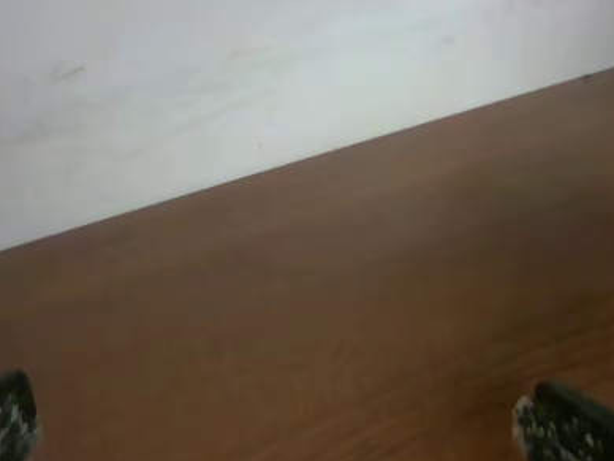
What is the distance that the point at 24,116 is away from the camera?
1.764 ft

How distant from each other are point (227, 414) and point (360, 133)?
0.436 meters

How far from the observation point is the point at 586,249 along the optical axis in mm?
402

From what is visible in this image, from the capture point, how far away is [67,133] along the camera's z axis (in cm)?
55.9

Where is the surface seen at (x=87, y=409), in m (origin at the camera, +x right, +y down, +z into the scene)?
(-0.151, 0.123, 0.349)

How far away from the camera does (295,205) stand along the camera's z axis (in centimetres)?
55.2

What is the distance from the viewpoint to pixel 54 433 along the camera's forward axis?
1.096ft

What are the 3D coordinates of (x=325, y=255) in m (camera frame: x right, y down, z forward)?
(0.016, 0.022, 0.460)

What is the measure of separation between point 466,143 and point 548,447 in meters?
0.557

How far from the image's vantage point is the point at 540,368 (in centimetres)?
31.4

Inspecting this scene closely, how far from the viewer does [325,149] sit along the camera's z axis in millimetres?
662

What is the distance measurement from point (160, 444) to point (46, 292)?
250mm

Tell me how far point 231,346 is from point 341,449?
0.401 feet

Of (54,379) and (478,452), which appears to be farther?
(54,379)

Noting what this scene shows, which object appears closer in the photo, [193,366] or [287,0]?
[193,366]

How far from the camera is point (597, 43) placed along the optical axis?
72.0 centimetres

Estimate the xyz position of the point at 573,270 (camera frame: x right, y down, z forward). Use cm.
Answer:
(19.7, 2.9, 38.5)

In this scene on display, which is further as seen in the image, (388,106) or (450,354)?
(388,106)

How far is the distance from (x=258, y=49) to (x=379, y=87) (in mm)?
162

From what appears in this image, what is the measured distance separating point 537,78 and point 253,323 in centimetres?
55.7

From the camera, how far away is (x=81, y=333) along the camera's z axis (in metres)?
0.423

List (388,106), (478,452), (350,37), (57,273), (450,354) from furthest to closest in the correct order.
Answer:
(388,106)
(350,37)
(57,273)
(450,354)
(478,452)

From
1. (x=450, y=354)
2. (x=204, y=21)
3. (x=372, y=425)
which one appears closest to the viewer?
(x=372, y=425)
